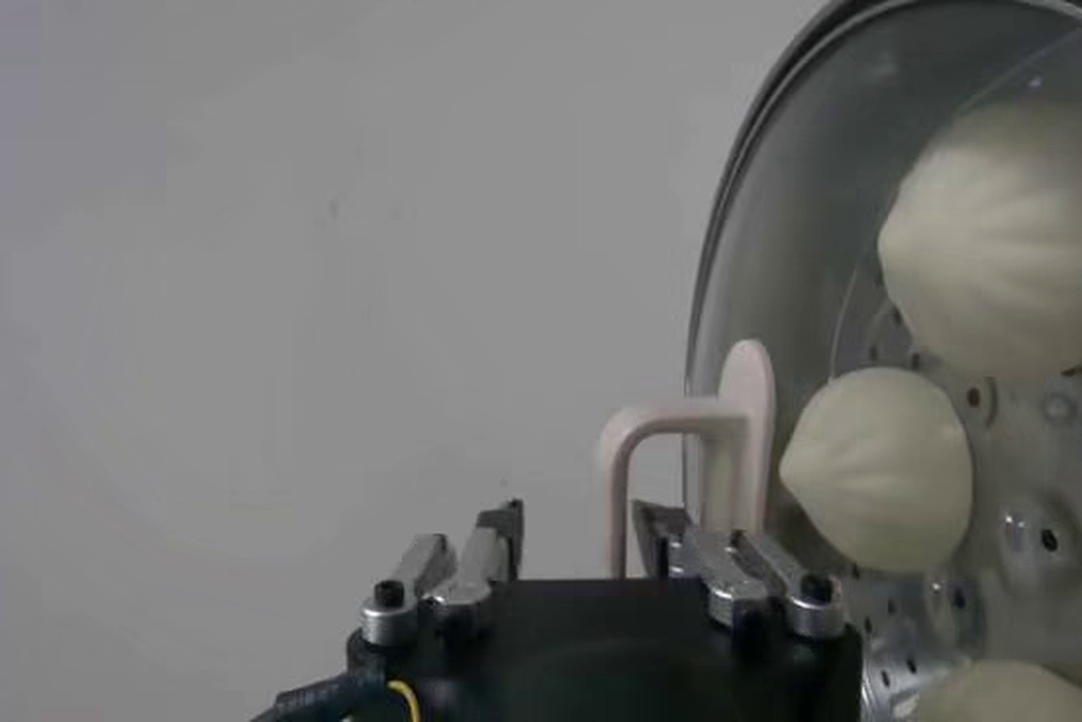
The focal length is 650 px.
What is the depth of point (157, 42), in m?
0.511
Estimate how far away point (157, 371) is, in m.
0.535
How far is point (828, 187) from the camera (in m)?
0.260
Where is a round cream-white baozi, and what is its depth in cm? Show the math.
Location: (877, 471)
Opposite edges: (843, 553), (929, 381)
Apparent size = √((929 - 843)² + (553 - 381)²) = 192 px
Real size ≈ 7.5 cm
Depth = focal length · real size / apparent size = 650 · 7.5 / 192 = 25.4 cm
